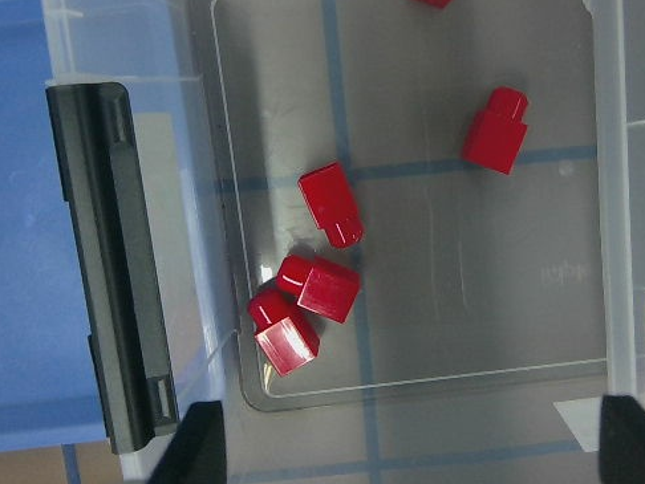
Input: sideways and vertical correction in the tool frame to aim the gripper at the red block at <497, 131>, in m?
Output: right by 0.078 metres / up by 0.068 metres
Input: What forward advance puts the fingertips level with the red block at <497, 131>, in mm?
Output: roughly 266 millimetres
